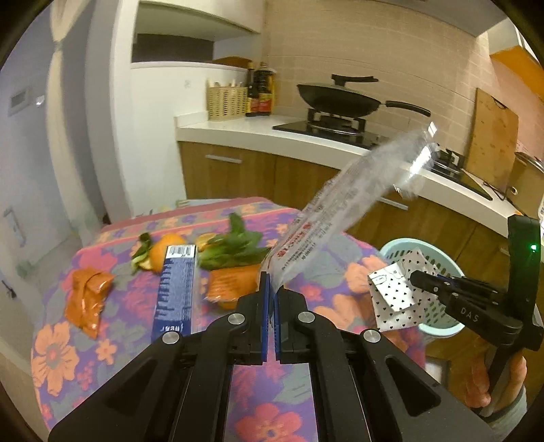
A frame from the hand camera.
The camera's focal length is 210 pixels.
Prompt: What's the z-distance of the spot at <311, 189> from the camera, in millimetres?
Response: The spot at <311, 189> sits about 556 millimetres away.

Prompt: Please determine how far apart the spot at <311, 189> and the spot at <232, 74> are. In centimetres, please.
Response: Around 69.3 centimetres, point to point.

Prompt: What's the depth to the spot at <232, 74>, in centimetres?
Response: Estimated at 76.4 centimetres.

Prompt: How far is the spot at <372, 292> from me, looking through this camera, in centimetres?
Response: Approximately 21.4 centimetres.

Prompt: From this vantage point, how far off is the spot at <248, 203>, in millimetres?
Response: Around 424 millimetres.

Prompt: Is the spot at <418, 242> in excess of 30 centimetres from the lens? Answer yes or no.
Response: Yes.

